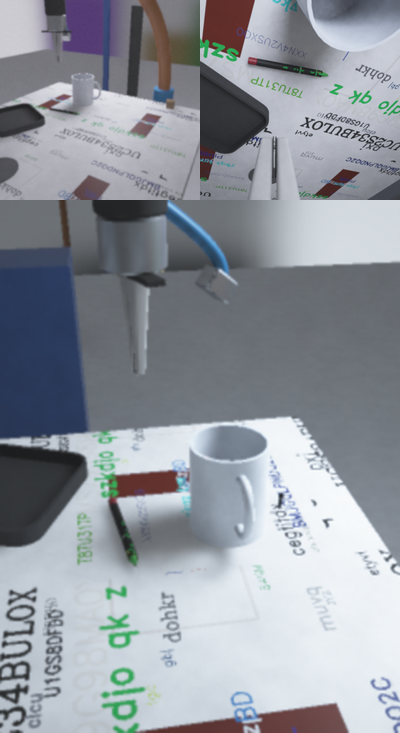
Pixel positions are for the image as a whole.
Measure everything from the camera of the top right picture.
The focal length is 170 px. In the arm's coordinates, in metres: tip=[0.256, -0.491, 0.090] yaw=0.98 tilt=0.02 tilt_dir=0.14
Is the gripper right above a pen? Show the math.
Pen: at (286, 67)
Spot straight below the gripper: (274, 40)
Offset right in the image: about 0.020 m
Offset up in the image: about -0.036 m
Image right, in the arm's axes = (cos(yaw), sin(yaw)) = (cos(0.98), sin(0.98)) = (0.557, 0.830)
Image up, in the arm's axes = (-sin(yaw), cos(yaw)) = (-0.830, 0.557)
Move = offset right * image right + offset up * image up = 0.020 * (0.557, 0.830) + (-0.036) * (-0.830, 0.557) = (0.041, -0.003) m
Goal = tip + move = (0.256, -0.491) + (0.041, -0.003) = (0.297, -0.494) m
Distance to move = sqrt(0.041^2 + (-0.003)^2) = 0.041 m
Lined up (within 0.02 m)? 0.041 >= 0.02, so no
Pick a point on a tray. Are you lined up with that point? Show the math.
Tray: at (206, 108)
Spot straight below the gripper: (274, 40)
Offset right in the image: about -0.121 m
Offset up in the image: about -0.127 m
Image right, in the arm's axes = (cos(yaw), sin(yaw)) = (cos(0.98), sin(0.98)) = (0.557, 0.830)
Image up, in the arm's axes = (-sin(yaw), cos(yaw)) = (-0.830, 0.557)
Move = offset right * image right + offset up * image up = -0.121 * (0.557, 0.830) + (-0.127) * (-0.830, 0.557) = (0.038, -0.171) m
Goal = tip + move = (0.256, -0.491) + (0.038, -0.171) = (0.294, -0.662) m
Distance to move = sqrt(0.038^2 + (-0.171)^2) = 0.175 m
Lined up (within 0.02 m)? 0.175 >= 0.02, so no
